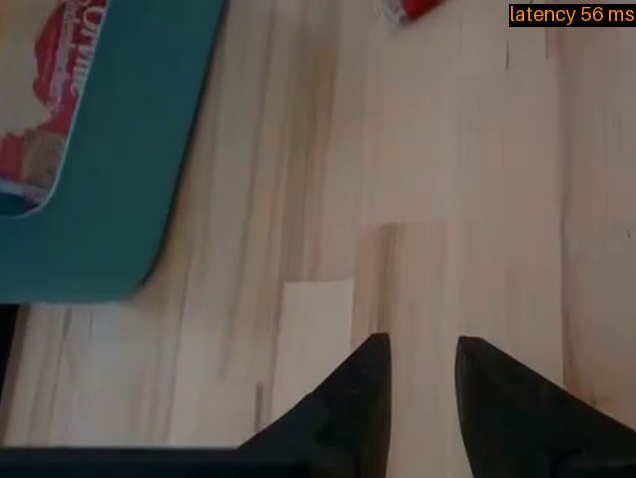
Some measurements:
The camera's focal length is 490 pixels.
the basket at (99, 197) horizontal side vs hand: left
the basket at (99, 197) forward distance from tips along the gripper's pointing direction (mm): 157
